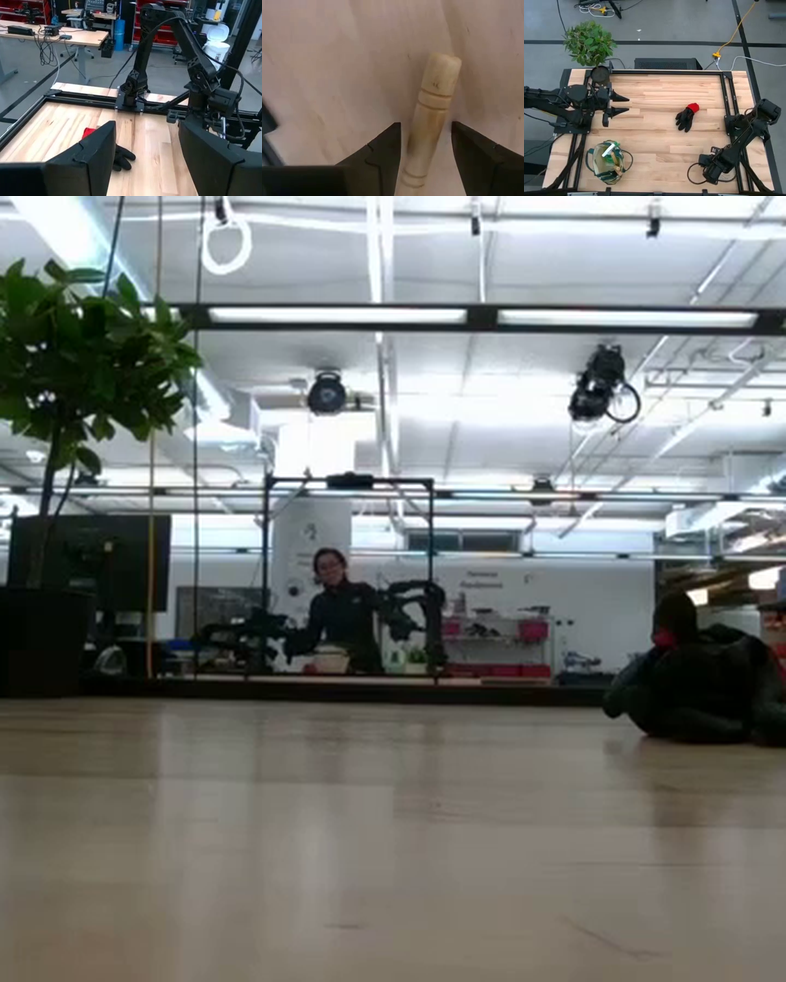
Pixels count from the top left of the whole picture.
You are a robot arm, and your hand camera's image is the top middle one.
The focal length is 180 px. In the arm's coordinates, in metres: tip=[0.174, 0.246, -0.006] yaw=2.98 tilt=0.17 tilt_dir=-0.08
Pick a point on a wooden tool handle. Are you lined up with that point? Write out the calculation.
Wooden tool handle: at (429, 114)
Spot straight below the gripper: (427, 129)
Gap right in the picture ≈ 0.002 m
Gap up in the picture ≈ 0.018 m
Picture right, in the arm's axes = (cos(yaw), sin(yaw)) = (cos(2.98), sin(2.98)) = (-0.987, 0.161)
Picture up, in the arm's axes = (-sin(yaw), cos(yaw)) = (-0.161, -0.987)
Move = gap right * picture right + gap up * picture up = 0.002 * (-0.987, 0.161) + 0.018 * (-0.161, -0.987) = (-0.005, -0.017) m
New position = tip + move = (0.174, 0.246) + (-0.005, -0.017) = (0.169, 0.229) m
Length of the move = sqrt((-0.005)^2 + (-0.017)^2) = 0.018 m
Lined up (within 0.02 m)? 0.018 < 0.02, so yes
